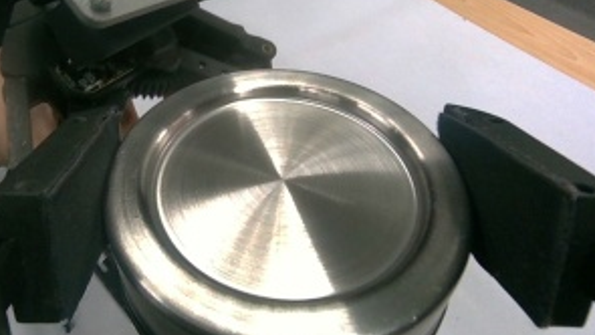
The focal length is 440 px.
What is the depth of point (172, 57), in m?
0.172
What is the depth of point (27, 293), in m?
0.067
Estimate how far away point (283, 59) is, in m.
0.439
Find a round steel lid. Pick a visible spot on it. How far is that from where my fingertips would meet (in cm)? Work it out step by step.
Where the fingertips would meet: at (273, 132), depth ≈ 11.2 cm
Round steel lid: at (289, 218), depth ≈ 7.7 cm
Ahead = object depth − fingertip depth = 7.7 − 11.2 = -3.5 cm
Right of the fingertips ≈ 0.0 cm
Down from the fingertips ≈ 1.3 cm
Total distance = √(ahead² + right² + down²) = √((-3.5)² + 0.0² + 1.3²) = 3.7 cm
